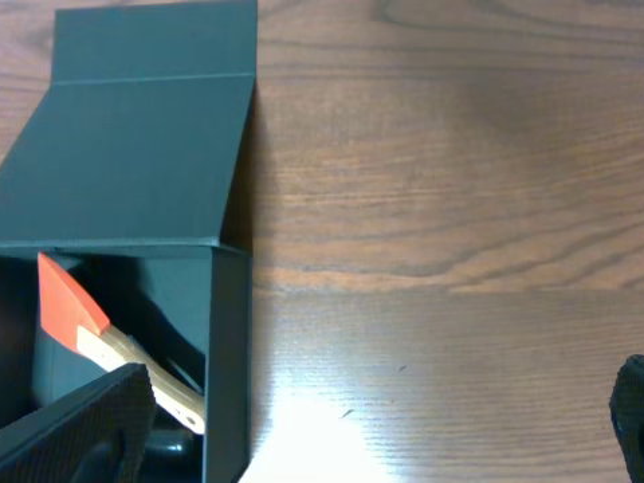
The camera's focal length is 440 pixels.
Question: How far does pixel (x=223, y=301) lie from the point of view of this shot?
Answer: Around 331 millimetres

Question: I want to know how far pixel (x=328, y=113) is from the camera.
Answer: Around 394 millimetres

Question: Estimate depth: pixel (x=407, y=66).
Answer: Around 389 millimetres

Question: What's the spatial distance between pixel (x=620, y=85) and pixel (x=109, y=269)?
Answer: Around 482 millimetres

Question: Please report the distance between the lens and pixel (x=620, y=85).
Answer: Around 359 millimetres

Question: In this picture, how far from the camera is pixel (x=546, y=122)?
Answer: Around 365 millimetres

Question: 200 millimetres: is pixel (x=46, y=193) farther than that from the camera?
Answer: Yes

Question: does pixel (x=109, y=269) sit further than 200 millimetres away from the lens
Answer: Yes

